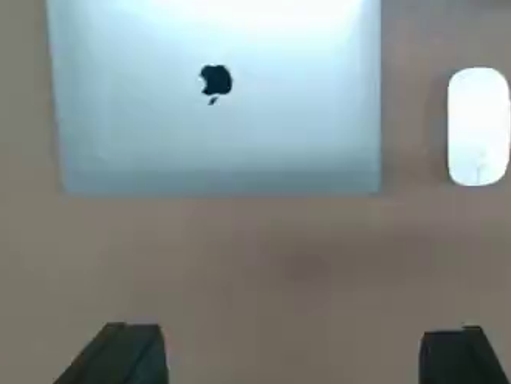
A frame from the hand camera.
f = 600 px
If the grey MacBook near (205, 81) were turned to face the white mouse near (477, 89), would it be facing to the right or left in the photo?
[A] right
[B] left
=> [A] right
Would the gripper need to open less wide for the white mouse near (477, 89) than for the grey MacBook near (205, 81)?
[A] yes
[B] no
=> [A] yes
If the length of the white mouse near (477, 89) is found by multiplying the length of the grey MacBook near (205, 81) by some factor, would a factor smaller than 1 be wrong?
[A] no
[B] yes
=> [A] no
Sliding the grey MacBook near (205, 81) straight sideways in the image until it meets the white mouse near (477, 89), which direction would it travel: left or right?
[A] right
[B] left
=> [A] right
